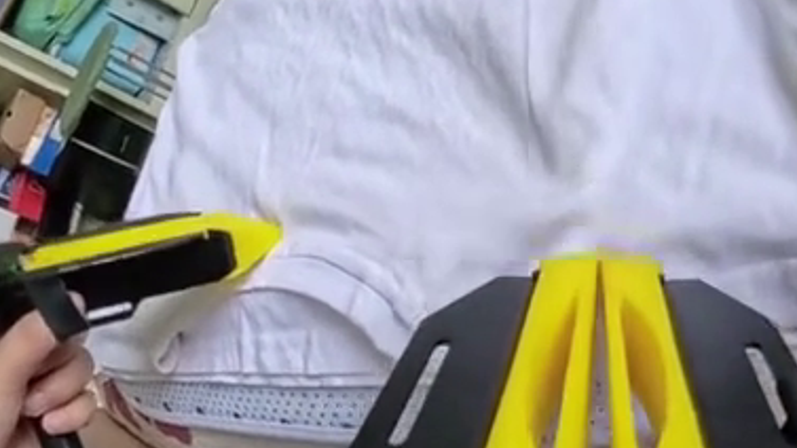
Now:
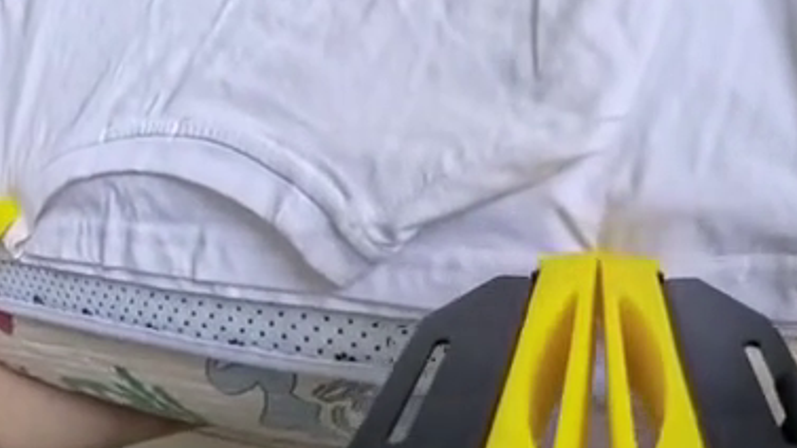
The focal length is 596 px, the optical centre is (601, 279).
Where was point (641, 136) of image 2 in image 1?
[629, 180]
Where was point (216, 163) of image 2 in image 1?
[311, 274]
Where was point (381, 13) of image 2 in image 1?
[418, 127]
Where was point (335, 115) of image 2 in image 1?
[390, 220]
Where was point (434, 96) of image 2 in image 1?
[457, 187]
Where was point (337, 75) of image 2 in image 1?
[390, 186]
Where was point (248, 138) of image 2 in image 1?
[332, 252]
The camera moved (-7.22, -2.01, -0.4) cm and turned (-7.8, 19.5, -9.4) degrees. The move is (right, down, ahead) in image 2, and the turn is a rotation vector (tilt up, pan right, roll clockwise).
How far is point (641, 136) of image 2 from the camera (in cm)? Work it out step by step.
Match in image 1: (629, 180)
Lens distortion: small
With the camera's turn undone = (629, 180) rotated by (7.8, -19.5, 9.4) degrees = (444, 77)
Parallax in x = 444 - 641 = -197 px
Pixels from centre = 444 - 601 = -157 px
Depth = (focal length * move right - pixels from centre * move ahead) / parallax = (596 * (-7.22) - (-157) * (-0.4)) / (-197) = (-4303.12 - 62.8) / (-197) = -4365.92 / (-197) = 22.2 cm
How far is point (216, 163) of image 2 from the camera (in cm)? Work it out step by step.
Match in image 1: (311, 274)
Lens distortion: too large to triangulate
Depth by eye ~ 23.9 cm
